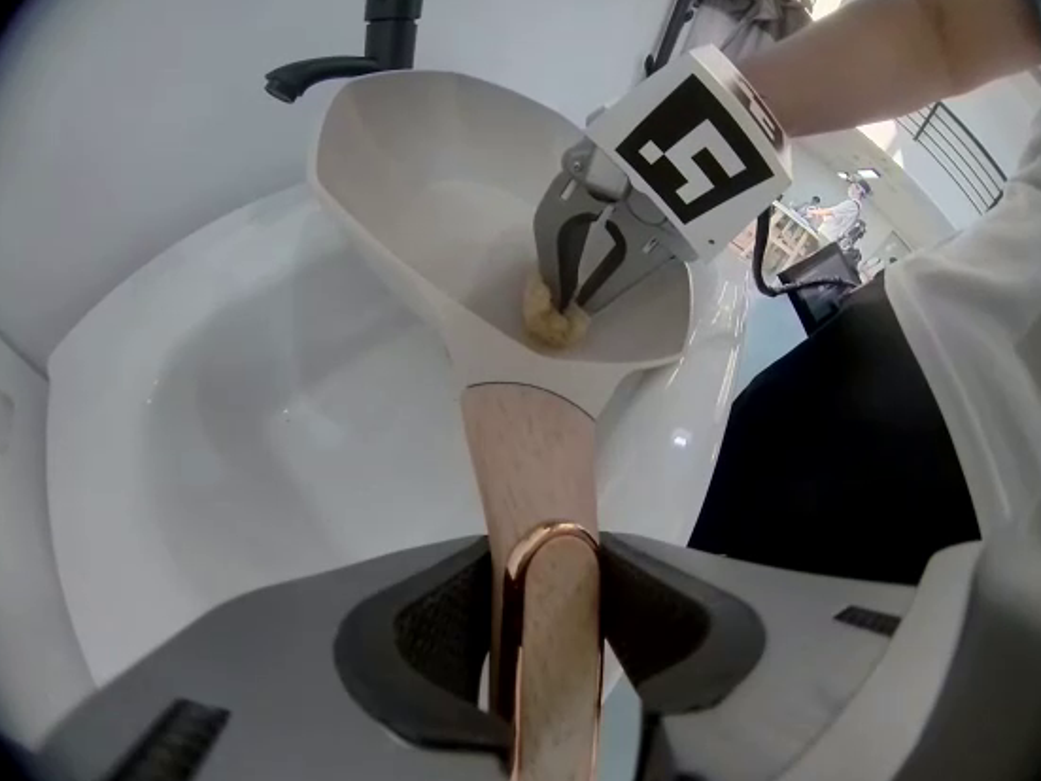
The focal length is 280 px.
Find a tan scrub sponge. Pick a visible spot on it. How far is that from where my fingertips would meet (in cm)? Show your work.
Where the fingertips would meet: at (565, 521), depth ≈ 11.0 cm
Tan scrub sponge: at (558, 329), depth ≈ 22.8 cm
Forward = object depth - fingertip depth = 22.8 - 11.0 = 11.8 cm
Right of the fingertips ≈ 0.2 cm
Down from the fingertips ≈ -10.3 cm
Distance = sqrt(forward^2 + right^2 + down^2) = sqrt(11.8^2 + 0.2^2 + (-10.3)^2) = 15.7 cm
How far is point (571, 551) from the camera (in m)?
0.08
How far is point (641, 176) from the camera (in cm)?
11.2
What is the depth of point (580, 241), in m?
0.20
